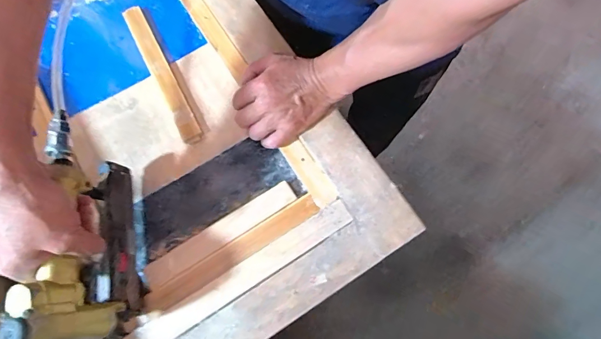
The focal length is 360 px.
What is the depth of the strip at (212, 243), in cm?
46.3
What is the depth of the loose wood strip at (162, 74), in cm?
53.6
